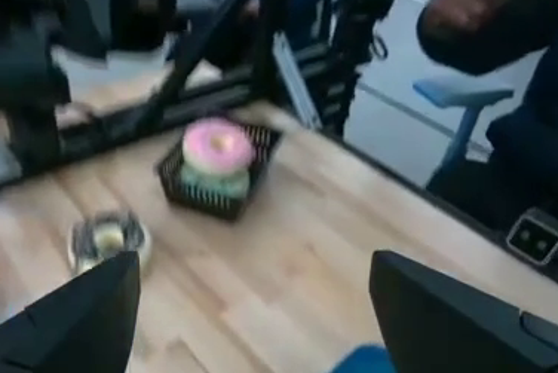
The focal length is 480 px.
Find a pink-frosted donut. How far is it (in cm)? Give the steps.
Pixel: (215, 144)
Edge pixels: (183, 147), (253, 147)
Size in pixels = 253 − 183 = 70 px
Physical size ≈ 8.2 cm
Distance from the camera = focal length × physical size / size in pixels = 480 × 8.2 / 70 = 56.2 cm
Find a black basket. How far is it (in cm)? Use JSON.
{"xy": [186, 195], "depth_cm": 54.6}
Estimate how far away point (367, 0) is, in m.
0.82
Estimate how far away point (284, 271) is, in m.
0.50
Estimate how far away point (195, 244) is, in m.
0.52
